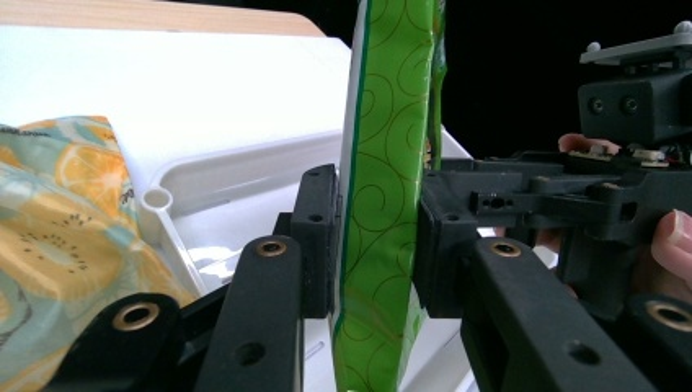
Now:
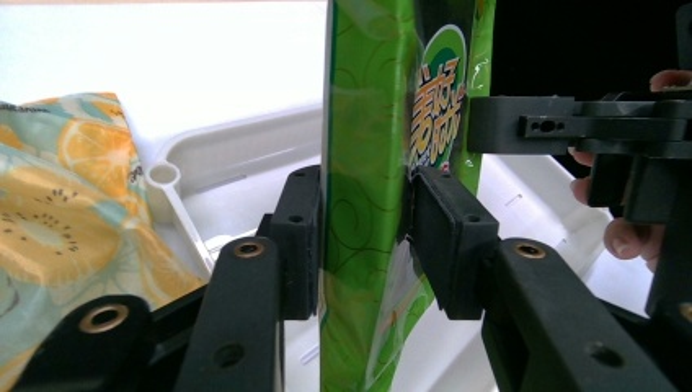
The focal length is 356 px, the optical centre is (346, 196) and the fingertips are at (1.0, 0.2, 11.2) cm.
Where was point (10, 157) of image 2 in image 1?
[34, 184]
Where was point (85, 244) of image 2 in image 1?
[92, 263]
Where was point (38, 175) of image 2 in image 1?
[58, 201]
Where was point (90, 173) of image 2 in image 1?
[84, 195]
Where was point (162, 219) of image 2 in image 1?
[151, 240]
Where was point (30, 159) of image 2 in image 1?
[48, 185]
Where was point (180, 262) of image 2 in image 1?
[176, 281]
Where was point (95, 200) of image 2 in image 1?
[107, 224]
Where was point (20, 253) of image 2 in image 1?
[39, 271]
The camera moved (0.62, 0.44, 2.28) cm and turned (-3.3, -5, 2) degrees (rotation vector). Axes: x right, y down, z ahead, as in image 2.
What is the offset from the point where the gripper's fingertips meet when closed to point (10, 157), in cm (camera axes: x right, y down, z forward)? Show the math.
Same point in image 1: (34, 184)
Lens distortion: small
With the camera's turn undone = (34, 184) rotated by (3.3, 5, -2) degrees = (84, 175)
Shift in x = 84 - 10 = 74 px
Pixels from centre = 84 - 346 = -262 px
Depth = (focal length · move right - pixels from centre · move ahead) / shift = (356 · 0.62 - (-262) · 2.28) / 74 = (220.72 - (-597.36)) / 74 = 818.08 / 74 = 11.1 cm
Right of the camera = (x - centre x) · depth / focal length = (10 - 346) · 11.1 / 356 = -10.5 cm
Down from the camera = (y - centre y) · depth / focal length = (157 - 196) · 11.1 / 356 = -1.2 cm
From the fingertips = (right, down, depth) - fingertips = (-10.5, -1.2, 11.1) - (1.0, 0.2, 11.2) = (-11.5, -1.4, -0.1) cm
Between the fingers? no
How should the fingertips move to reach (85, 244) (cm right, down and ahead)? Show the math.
Same point in image 1: (92, 263)
Lens distortion: small
With the camera's turn undone = (92, 263) rotated by (3.3, 5, -2) degrees = (140, 247)
Shift in x = 140 - 85 = 55 px
Pixels from centre = 140 - 346 = -206 px
Depth = (focal length · move right - pixels from centre · move ahead) / shift = (356 · 0.62 - (-206) · 2.28) / 55 = (220.72 - (-469.68)) / 55 = 690.4 / 55 = 12.6 cm
Right of the camera = (x - centre x) · depth / focal length = (85 - 346) · 12.6 / 356 = -9.2 cm
Down from the camera = (y - centre y) · depth / focal length = (244 - 196) · 12.6 / 356 = 1.7 cm
From the fingertips = (right, down, depth) - fingertips = (-9.2, 1.7, 12.6) - (1.0, 0.2, 11.2) = (-10.2, 1.5, 1.4) cm
Between the fingers? no
